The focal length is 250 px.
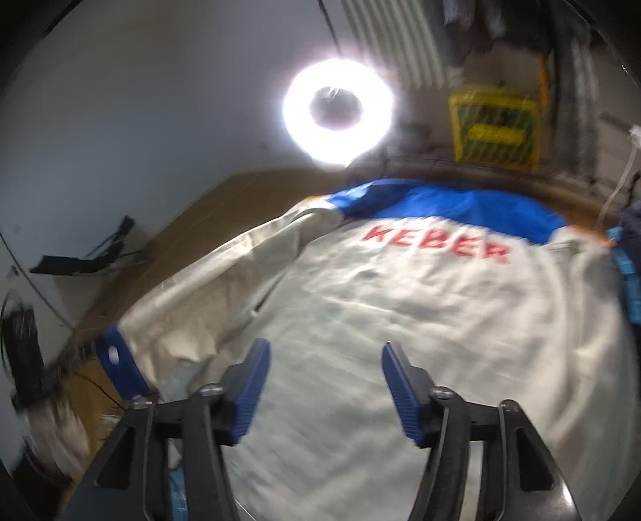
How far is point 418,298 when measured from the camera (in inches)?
12.19

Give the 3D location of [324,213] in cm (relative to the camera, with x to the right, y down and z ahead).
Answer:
(0.8, -13.2, 50.3)

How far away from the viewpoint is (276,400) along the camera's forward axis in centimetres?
27.3

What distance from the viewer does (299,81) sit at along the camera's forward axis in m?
0.47

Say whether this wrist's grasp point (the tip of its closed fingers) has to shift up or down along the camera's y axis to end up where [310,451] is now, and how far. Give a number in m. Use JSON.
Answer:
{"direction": "down", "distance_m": 0.148}

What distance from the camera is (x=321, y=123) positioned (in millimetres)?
568

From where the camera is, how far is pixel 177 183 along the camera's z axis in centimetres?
195.5

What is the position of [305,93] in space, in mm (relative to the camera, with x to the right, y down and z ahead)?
(-38, -461, 498)

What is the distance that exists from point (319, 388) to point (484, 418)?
0.752 feet

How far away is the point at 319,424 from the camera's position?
234 millimetres

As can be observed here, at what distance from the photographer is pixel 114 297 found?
143.4 centimetres

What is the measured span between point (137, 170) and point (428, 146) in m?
2.24

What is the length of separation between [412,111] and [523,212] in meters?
0.77

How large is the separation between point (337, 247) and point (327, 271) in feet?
0.21

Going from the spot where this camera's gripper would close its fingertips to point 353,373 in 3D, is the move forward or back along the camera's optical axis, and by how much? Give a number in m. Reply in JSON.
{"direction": "forward", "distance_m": 0.135}

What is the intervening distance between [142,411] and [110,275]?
2288 mm

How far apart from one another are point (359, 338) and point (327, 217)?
0.956 feet

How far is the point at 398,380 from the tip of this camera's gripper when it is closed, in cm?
5.1

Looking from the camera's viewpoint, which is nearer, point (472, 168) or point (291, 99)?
point (291, 99)

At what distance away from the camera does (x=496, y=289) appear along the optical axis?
26.5 centimetres

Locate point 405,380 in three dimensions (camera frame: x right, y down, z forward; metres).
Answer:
(0.032, 0.039, 0.083)

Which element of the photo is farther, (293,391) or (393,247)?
(393,247)

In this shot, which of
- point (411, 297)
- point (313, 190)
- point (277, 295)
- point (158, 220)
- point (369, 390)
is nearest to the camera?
point (369, 390)

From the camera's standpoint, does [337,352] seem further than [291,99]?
No

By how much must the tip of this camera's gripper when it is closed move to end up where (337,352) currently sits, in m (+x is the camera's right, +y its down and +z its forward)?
(0.019, 0.056, 0.164)

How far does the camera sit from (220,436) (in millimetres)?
60

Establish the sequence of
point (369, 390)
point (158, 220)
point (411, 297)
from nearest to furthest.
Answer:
1. point (369, 390)
2. point (411, 297)
3. point (158, 220)
